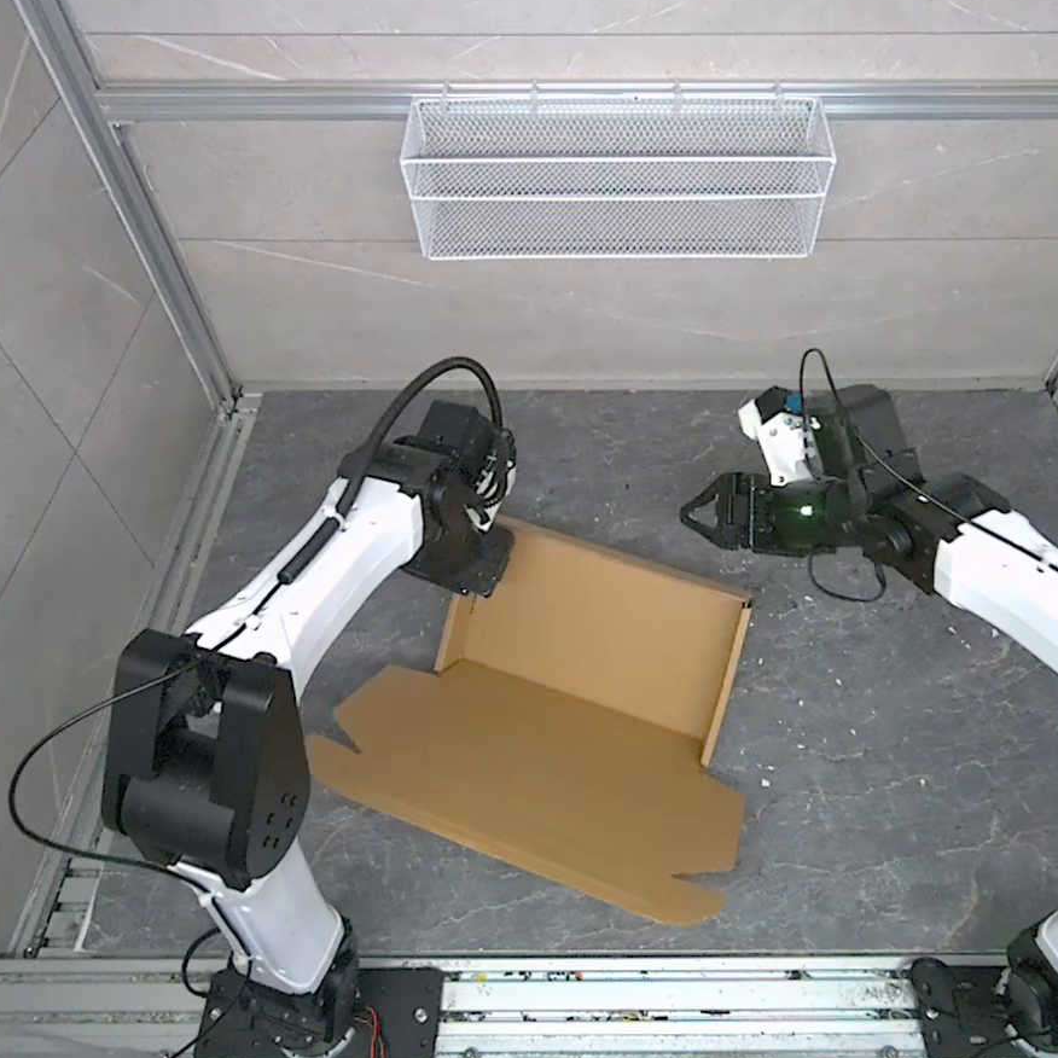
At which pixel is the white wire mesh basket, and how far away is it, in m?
(484, 175), 0.919 m
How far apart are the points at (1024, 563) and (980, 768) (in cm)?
43.2
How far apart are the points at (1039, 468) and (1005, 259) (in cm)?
27.5
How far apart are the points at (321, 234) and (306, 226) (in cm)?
2.0
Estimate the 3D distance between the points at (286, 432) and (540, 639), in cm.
50.2
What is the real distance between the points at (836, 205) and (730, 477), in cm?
47.1
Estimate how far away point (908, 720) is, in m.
0.929
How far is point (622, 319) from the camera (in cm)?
119.1
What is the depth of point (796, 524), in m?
0.733
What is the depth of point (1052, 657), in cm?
54.1
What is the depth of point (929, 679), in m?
0.957
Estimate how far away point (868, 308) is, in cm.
118.2
